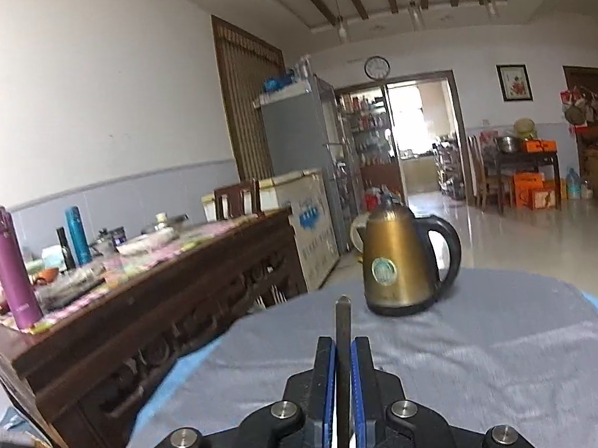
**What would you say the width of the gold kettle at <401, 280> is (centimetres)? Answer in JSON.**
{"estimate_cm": 19.4}

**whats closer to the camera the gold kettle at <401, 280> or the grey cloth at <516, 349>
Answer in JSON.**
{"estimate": "grey cloth"}

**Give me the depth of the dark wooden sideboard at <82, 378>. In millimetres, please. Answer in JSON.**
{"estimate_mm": 365}

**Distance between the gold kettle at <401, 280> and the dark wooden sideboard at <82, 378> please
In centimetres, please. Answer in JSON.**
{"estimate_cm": 59.3}

